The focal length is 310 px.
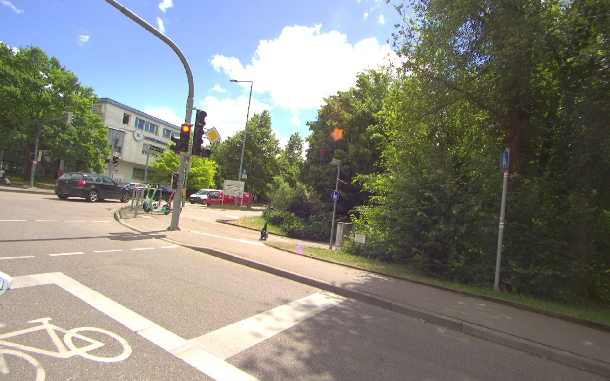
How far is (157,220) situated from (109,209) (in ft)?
12.9

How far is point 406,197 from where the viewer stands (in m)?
8.13

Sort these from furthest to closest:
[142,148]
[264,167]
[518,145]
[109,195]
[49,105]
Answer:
[142,148]
[49,105]
[264,167]
[109,195]
[518,145]

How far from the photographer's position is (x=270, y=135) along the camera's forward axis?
2857cm

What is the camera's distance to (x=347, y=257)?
10.1 metres

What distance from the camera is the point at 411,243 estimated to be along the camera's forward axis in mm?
7959

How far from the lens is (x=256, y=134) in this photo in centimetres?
2625

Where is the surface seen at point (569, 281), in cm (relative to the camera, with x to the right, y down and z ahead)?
(666, 200, 794)

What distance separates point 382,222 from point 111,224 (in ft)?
29.1

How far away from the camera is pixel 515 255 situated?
8754 millimetres

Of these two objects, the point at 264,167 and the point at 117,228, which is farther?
the point at 264,167

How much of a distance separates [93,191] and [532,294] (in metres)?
18.4

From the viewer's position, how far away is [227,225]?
1554 centimetres

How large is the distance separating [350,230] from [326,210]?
7.80 meters

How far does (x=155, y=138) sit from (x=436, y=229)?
45.1 meters

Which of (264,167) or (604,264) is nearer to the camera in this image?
(604,264)

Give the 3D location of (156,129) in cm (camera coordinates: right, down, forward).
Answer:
(-2162, -963, 4529)

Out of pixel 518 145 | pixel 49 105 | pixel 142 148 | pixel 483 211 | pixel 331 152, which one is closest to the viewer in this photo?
pixel 483 211

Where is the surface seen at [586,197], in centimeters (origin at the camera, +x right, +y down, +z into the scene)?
(699, -3, 781)

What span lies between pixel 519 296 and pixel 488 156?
11.0 feet

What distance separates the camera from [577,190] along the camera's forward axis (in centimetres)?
798

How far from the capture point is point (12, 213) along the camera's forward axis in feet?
30.5

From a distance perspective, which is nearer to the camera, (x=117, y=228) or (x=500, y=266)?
(x=500, y=266)
